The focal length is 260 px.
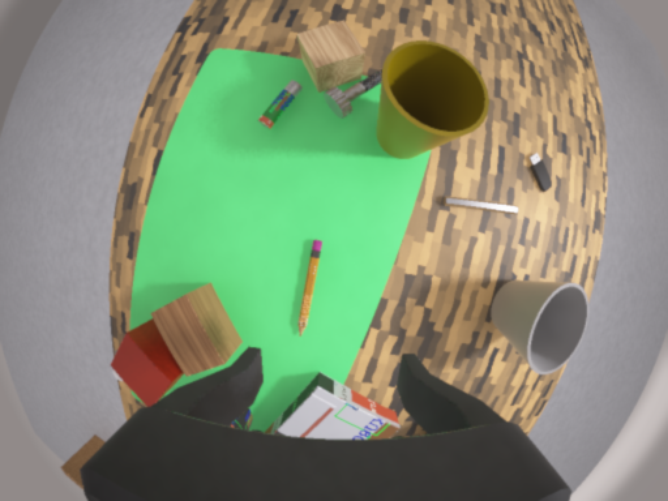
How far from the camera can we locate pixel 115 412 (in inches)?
50.44

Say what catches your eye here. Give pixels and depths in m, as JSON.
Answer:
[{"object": "pencil", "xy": [309, 285], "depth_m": 0.225}, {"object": "cup", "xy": [428, 98], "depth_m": 0.177}, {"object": "battery", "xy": [279, 105], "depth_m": 0.204}, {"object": "box", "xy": [334, 414], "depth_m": 0.215}, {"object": "block", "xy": [197, 330], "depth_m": 0.188}]

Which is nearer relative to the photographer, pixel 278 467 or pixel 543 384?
pixel 278 467

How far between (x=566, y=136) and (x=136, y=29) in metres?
2.390

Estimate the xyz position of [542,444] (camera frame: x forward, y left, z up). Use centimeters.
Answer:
(128.2, -178.2, -165.9)

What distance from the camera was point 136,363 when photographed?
0.586 ft

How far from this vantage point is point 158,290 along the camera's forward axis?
0.771ft

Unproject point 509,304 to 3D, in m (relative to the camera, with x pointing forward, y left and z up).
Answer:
(0.200, -0.161, -0.050)

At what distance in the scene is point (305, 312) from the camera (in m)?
0.227

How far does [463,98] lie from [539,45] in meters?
0.272

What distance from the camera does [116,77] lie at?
1.046 metres

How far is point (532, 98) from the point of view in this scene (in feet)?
0.691

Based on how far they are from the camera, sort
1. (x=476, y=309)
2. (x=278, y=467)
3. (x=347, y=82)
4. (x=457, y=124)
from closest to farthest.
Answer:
1. (x=278, y=467)
2. (x=457, y=124)
3. (x=347, y=82)
4. (x=476, y=309)

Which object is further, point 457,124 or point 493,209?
point 493,209

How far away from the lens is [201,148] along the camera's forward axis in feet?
0.725

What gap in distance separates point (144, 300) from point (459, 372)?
359 millimetres

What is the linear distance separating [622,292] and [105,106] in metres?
4.059

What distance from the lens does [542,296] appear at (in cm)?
16.0
